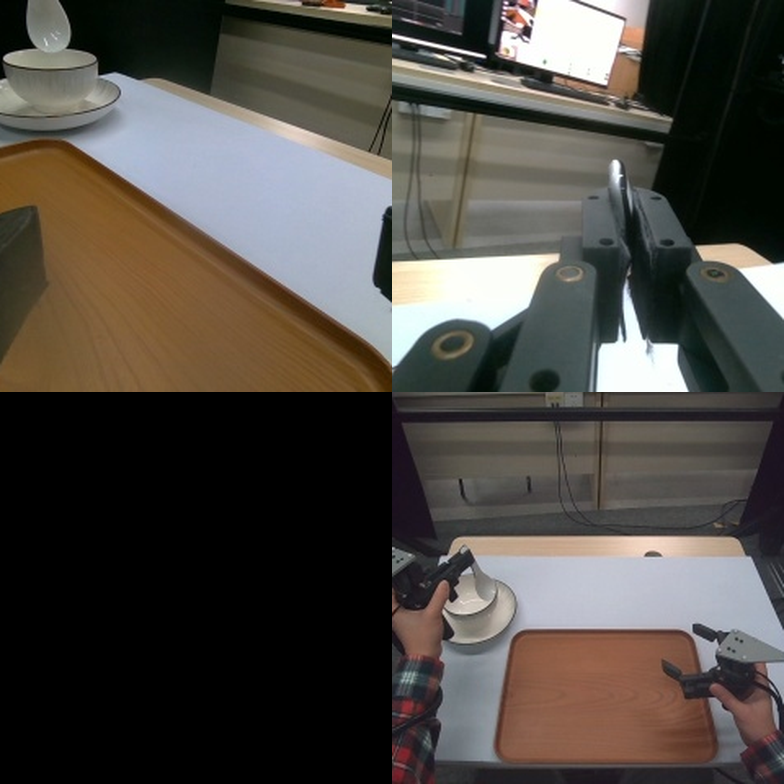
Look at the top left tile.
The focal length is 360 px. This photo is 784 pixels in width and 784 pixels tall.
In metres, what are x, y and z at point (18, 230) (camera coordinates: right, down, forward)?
(-0.040, 0.008, 0.078)

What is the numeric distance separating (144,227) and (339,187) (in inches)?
8.08

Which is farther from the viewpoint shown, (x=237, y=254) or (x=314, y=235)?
(x=314, y=235)

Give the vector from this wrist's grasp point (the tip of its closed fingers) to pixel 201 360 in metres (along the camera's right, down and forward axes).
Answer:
(0.000, 0.081, 0.076)

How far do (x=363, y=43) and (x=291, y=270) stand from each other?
127.4cm

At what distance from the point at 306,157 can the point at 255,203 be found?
0.412ft

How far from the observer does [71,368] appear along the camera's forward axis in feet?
0.58

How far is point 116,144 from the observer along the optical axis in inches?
16.00

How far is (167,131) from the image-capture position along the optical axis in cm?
44.8

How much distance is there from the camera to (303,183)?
36.4 cm

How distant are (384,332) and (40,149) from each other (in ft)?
1.13

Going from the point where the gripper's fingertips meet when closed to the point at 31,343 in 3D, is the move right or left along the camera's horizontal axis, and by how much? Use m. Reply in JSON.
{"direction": "left", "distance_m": 0.091}

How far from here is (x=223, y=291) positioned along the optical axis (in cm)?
23.0

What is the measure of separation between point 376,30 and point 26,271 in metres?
1.36

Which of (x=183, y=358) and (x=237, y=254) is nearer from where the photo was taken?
(x=183, y=358)

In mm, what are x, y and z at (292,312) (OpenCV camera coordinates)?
(59, 71, 219)

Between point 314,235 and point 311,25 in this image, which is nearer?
point 314,235

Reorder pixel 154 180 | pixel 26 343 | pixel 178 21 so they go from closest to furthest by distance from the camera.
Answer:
1. pixel 26 343
2. pixel 154 180
3. pixel 178 21

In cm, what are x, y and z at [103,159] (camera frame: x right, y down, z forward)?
(-9.8, -3.9, 37.3)

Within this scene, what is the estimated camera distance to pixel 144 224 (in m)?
0.28

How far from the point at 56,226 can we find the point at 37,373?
0.391 ft

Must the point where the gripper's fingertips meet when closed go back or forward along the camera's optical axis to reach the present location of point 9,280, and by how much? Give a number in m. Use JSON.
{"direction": "back", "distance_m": 0.040}

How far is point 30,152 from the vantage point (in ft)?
1.19

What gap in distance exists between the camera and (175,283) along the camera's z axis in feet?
0.76

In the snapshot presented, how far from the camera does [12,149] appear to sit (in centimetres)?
35.3

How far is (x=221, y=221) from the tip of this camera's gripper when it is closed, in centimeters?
18.8

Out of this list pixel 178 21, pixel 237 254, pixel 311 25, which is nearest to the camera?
pixel 237 254
